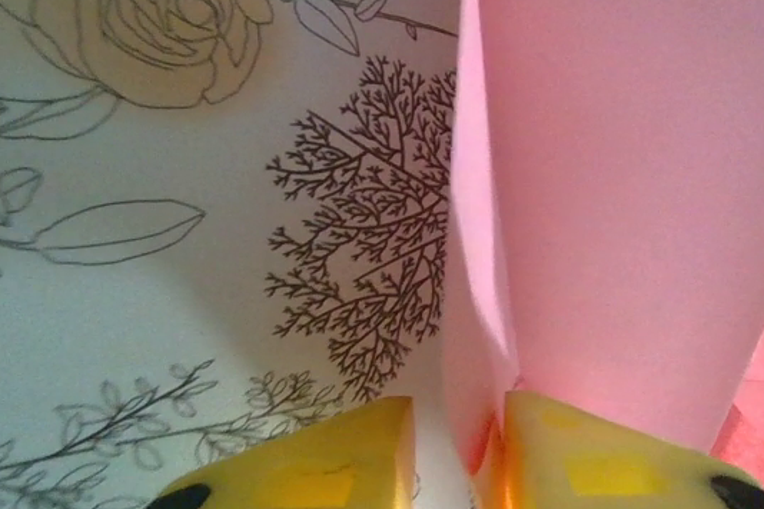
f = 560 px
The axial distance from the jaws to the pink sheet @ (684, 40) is 49 millimeters.
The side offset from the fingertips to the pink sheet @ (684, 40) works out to 46 millimeters right.
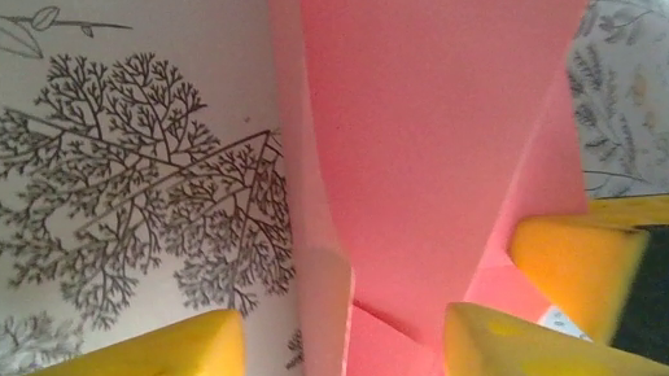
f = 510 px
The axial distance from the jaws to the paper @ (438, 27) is 41 millimeters.
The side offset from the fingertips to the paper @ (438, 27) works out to 21 millimeters right.
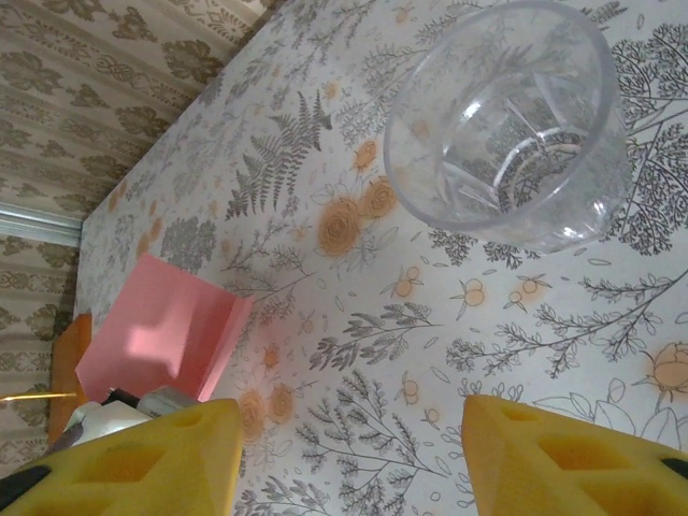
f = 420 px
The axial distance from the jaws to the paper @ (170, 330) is 211 millimeters.
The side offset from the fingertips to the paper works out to 141 millimeters left.
